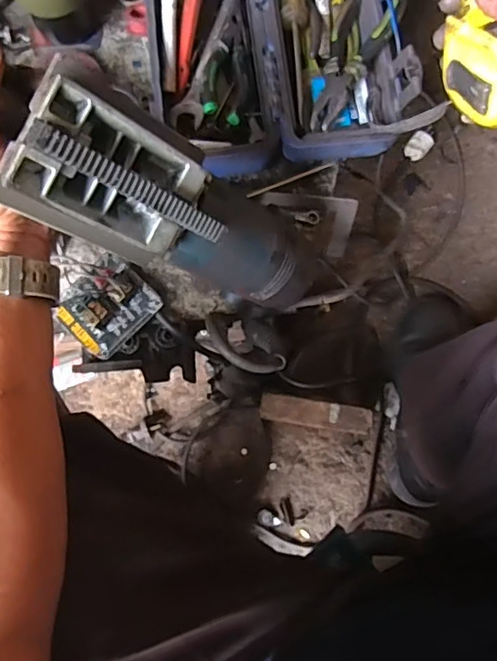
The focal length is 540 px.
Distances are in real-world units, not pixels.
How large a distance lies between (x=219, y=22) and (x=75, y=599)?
551 millimetres

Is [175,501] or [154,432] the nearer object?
[175,501]

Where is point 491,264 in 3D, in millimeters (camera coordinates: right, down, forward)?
(387, -106, 867)

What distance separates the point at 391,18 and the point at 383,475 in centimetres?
60.1

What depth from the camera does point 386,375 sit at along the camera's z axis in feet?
2.763

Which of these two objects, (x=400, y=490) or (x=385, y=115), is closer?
(x=385, y=115)

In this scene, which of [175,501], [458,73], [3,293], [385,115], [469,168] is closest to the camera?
[3,293]

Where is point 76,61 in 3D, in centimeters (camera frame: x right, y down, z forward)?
(-19.2, -30.0, 58.0)

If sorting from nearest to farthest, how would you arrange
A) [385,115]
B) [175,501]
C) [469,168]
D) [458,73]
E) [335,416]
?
[458,73]
[175,501]
[385,115]
[335,416]
[469,168]

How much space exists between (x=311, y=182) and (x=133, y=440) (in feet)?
1.490

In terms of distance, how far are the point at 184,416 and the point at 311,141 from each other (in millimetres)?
474

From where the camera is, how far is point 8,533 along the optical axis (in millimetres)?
293

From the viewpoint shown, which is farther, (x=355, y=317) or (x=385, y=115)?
(x=355, y=317)

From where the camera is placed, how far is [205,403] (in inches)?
32.83

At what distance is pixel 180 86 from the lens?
549mm

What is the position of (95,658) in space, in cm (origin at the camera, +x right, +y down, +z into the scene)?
(-9.5, 20.4, 35.7)

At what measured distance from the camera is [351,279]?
0.874 metres

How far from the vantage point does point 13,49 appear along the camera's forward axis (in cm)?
59.2

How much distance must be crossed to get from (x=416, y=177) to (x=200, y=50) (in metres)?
0.471

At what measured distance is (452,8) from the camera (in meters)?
0.360

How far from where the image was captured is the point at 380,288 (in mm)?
869

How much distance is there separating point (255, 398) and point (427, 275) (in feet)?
1.102

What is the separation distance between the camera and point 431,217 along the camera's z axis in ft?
2.884
